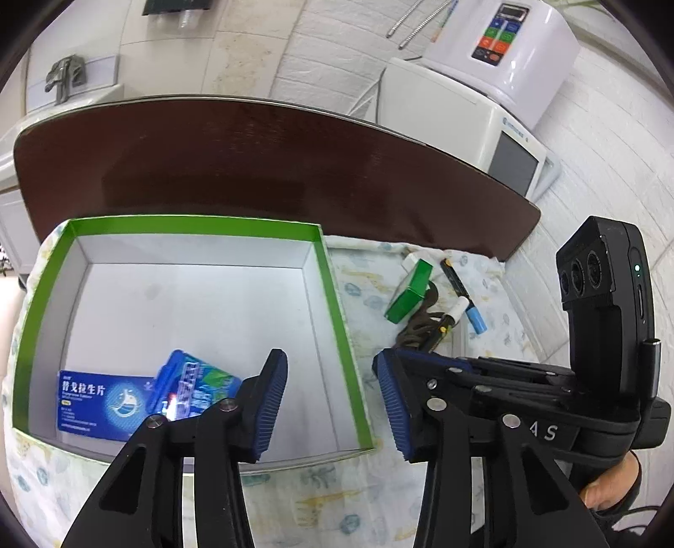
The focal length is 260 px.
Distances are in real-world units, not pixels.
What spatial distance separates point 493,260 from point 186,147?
1.509ft

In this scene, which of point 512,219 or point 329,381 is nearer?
point 329,381

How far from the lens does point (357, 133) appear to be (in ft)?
0.659

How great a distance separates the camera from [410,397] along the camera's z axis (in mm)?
81

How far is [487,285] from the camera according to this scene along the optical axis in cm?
39.3

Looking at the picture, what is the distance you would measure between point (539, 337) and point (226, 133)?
1.903ft

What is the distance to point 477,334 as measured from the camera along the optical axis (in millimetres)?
313

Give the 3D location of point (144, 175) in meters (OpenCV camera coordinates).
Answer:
(-0.174, -0.103, 0.173)

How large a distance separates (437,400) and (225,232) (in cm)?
20.9

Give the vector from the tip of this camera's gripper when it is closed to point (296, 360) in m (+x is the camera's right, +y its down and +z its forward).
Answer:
(-0.033, 0.027, 0.087)

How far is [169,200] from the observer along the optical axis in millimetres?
204

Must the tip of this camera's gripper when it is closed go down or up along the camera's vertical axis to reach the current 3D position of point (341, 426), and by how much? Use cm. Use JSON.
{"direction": "down", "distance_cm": 7.1}

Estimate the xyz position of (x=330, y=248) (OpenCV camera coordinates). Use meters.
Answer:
(-0.006, -0.048, 0.304)

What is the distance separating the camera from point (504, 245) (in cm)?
39.4

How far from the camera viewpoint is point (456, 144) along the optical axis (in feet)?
1.050

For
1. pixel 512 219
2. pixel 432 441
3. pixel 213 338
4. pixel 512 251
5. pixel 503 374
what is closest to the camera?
pixel 432 441

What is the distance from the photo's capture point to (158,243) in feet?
0.652

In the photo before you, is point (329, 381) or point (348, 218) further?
point (348, 218)

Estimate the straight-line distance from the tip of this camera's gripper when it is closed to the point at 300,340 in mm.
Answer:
104

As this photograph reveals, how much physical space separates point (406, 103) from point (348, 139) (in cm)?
32.9

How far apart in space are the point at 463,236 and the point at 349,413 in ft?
1.008

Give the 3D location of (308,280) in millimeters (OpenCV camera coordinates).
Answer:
(-27, -9, 258)

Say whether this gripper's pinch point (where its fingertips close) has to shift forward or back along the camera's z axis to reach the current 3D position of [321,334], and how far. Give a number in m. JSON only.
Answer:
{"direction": "forward", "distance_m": 0.091}

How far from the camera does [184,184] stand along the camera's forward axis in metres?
0.197

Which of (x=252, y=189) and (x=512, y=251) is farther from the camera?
(x=512, y=251)

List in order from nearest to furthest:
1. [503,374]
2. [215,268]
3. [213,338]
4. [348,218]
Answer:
[503,374] < [213,338] < [215,268] < [348,218]

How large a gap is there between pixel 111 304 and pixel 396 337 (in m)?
0.289
